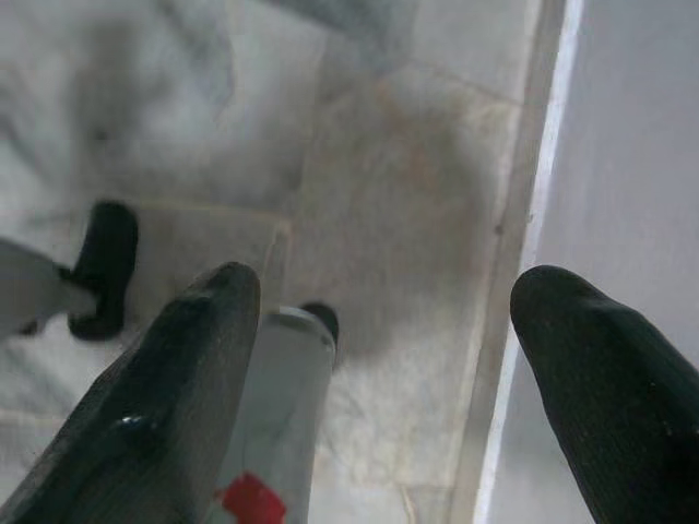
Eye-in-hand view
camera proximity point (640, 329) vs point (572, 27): Point (640, 329)
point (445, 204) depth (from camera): 64.7 centimetres
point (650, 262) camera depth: 35.7 centimetres
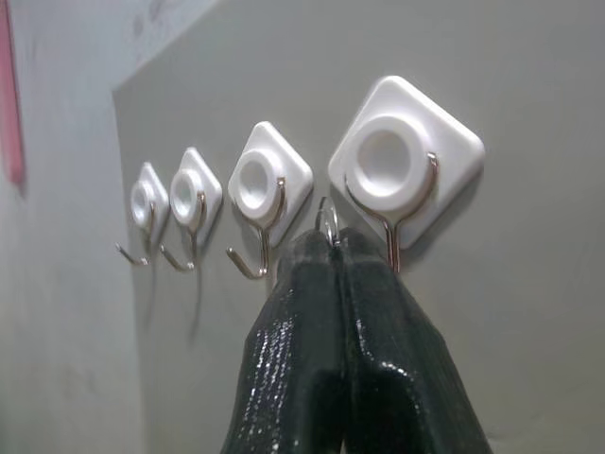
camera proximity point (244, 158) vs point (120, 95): Point (244, 158)
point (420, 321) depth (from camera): 6.5 centimetres
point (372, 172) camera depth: 12.0 centimetres
